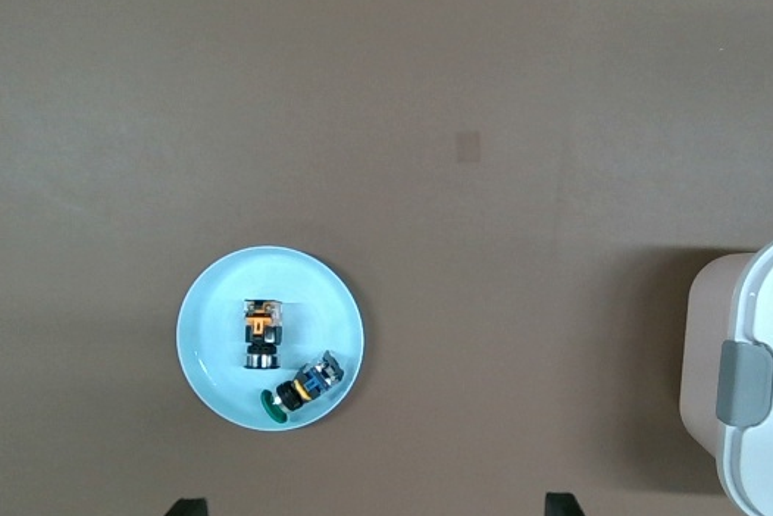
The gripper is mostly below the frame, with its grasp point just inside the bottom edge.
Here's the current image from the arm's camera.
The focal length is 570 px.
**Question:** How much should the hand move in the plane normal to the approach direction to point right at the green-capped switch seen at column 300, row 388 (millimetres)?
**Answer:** 101 millimetres to the left, then 63 millimetres down

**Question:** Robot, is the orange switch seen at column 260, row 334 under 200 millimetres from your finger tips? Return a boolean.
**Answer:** false

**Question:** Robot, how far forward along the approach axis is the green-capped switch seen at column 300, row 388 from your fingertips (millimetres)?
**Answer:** approx. 377 millimetres

